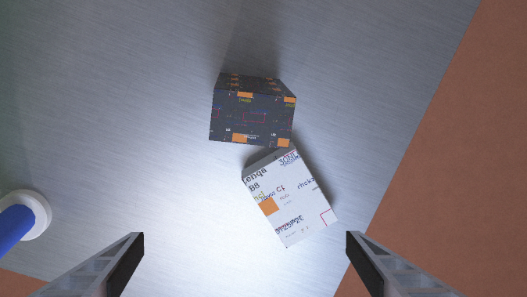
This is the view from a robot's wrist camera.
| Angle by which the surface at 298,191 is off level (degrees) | 0° |
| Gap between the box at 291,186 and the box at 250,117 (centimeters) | 5.2 cm |
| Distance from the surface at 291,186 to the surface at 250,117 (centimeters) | 21.3 cm |
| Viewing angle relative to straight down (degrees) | 19° |
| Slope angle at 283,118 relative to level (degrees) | 0° |
